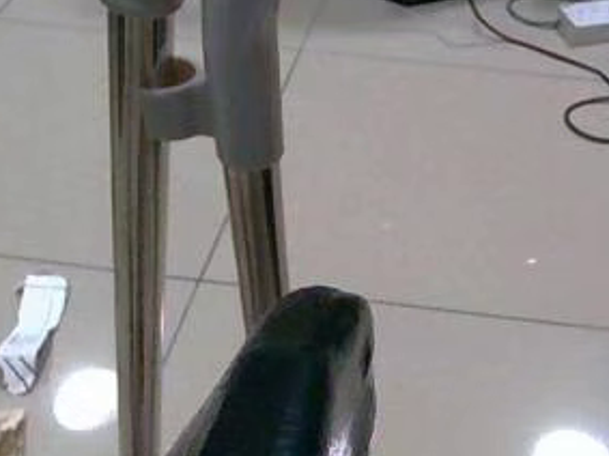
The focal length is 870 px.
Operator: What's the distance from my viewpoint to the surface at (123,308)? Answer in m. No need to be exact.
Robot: About 0.34 meters
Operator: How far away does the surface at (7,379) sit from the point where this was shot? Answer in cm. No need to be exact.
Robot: About 100 centimeters
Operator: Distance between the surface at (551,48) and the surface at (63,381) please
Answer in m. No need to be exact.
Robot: About 0.95 meters
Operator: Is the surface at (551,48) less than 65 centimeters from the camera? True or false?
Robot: False
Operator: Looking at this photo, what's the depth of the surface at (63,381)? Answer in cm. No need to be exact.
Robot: About 101 centimeters
